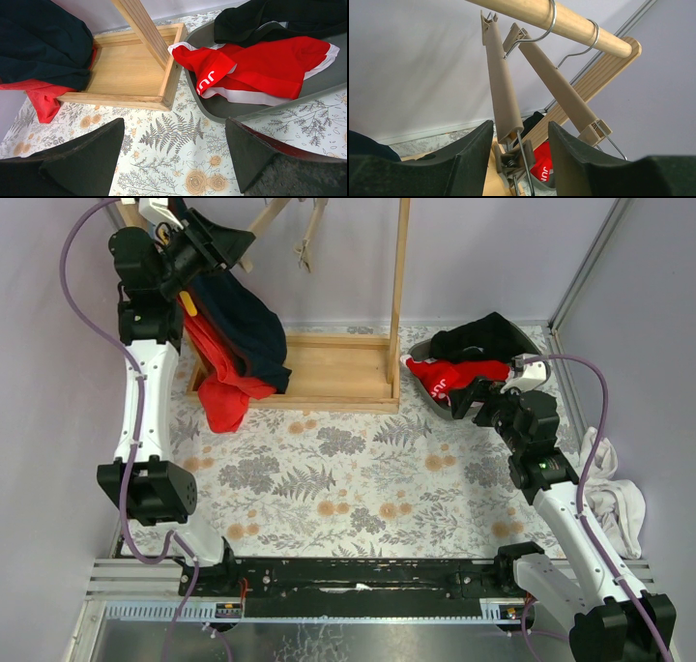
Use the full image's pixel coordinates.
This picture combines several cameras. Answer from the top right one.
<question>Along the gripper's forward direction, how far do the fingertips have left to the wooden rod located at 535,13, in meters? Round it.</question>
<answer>~0.07 meters.</answer>
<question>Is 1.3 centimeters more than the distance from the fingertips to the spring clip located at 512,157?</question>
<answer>No.</answer>
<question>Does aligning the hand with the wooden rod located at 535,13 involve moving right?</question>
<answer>Yes.</answer>
